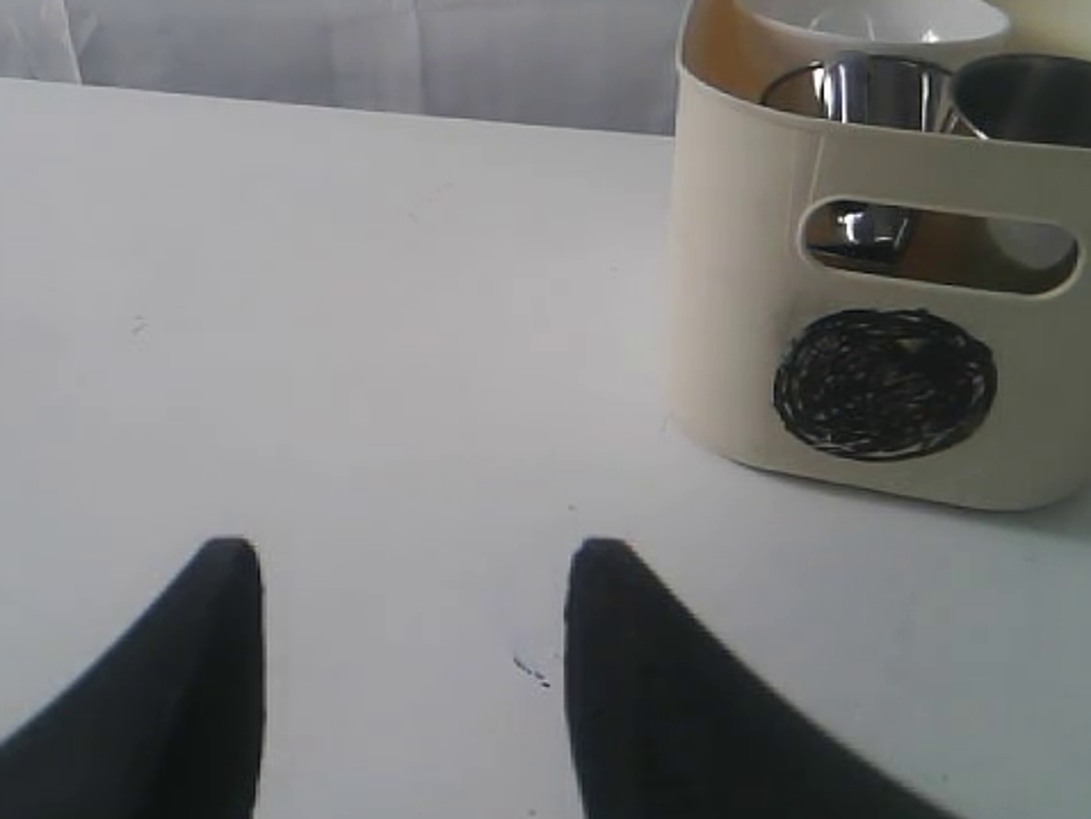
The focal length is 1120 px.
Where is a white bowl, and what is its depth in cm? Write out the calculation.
Pixel: (806, 17)
Opposite edges: (745, 33), (1002, 11)
Size in pixels = √((1002 - 745)² + (33 - 11)²) = 258 px
Actual size ≈ 13.2 cm
Depth = focal length · actual size / size in pixels = 1120 · 13.2 / 258 = 57.3 cm
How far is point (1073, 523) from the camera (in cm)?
43.1
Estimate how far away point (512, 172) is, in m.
0.71
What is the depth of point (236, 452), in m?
0.47
